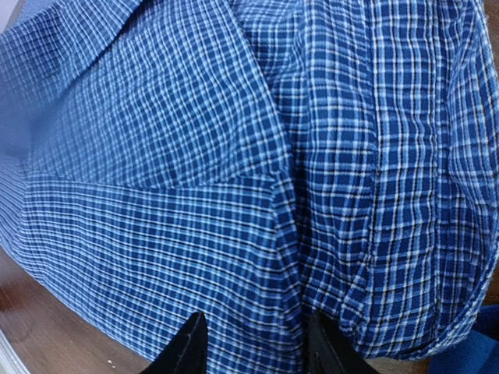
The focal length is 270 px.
Compute the distance from the fingertips to the shirt at pixel (x=156, y=155). (in cm) No need to be exact.
10 cm

